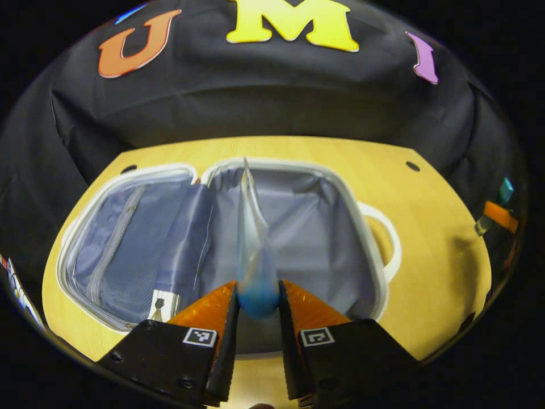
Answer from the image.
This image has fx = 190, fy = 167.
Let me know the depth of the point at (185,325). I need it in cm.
6

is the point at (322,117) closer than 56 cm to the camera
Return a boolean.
True

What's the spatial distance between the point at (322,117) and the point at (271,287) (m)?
0.50

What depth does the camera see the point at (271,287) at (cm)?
11

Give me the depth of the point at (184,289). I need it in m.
0.13

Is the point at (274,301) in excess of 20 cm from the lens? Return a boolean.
False

